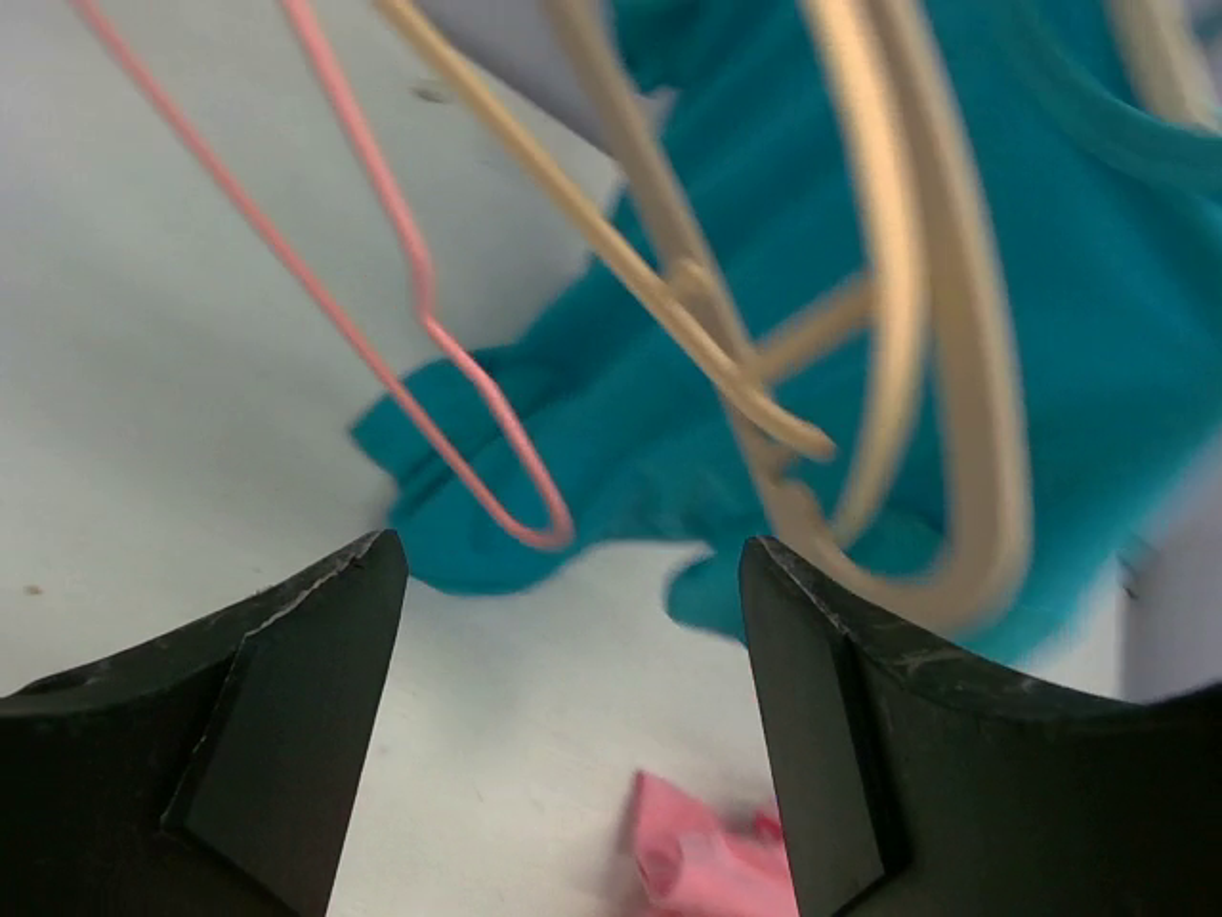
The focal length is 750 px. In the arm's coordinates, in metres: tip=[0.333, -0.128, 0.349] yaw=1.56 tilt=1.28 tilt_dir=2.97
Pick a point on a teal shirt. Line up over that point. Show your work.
Teal shirt: at (1100, 191)
Going straight down, the gripper lands at: (313, 676)
Offset right in the image ~ 0.138 m
Offset up in the image ~ 0.108 m
Image right, in the arm's axes = (cos(yaw), sin(yaw)) = (cos(1.56), sin(1.56)) = (0.011, 1.000)
Image up, in the arm's axes = (-sin(yaw), cos(yaw)) = (-1.000, 0.011)
Move = offset right * image right + offset up * image up = 0.138 * (0.011, 1.000) + 0.108 * (-1.000, 0.011) = (-0.106, 0.139) m
Goal = tip + move = (0.333, -0.128) + (-0.106, 0.139) = (0.227, 0.011) m
Distance to move = sqrt((-0.106)**2 + 0.139**2) = 0.175 m
Lined up to begin with (within 0.02 m)? 0.175 >= 0.02, so no
